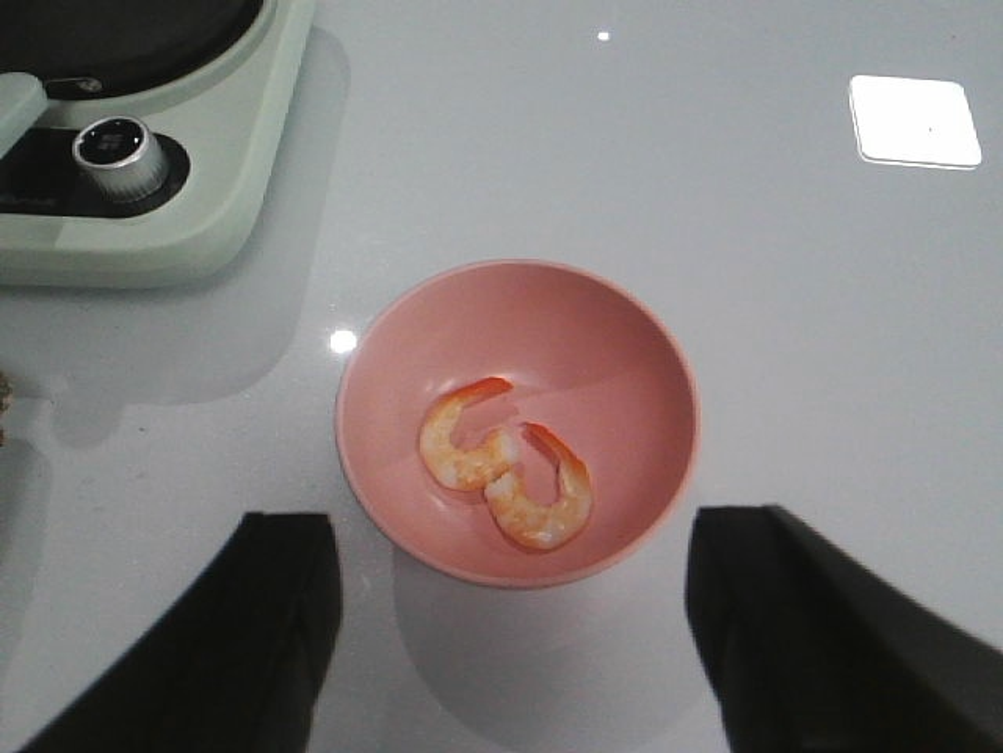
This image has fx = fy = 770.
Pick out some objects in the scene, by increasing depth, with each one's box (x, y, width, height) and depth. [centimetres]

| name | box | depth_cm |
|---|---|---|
| shrimp | [484, 422, 108, 129] | 31.0 |
| shrimp | [418, 376, 101, 115] | 32.5 |
| pink plate | [335, 260, 364, 327] | 33.8 |

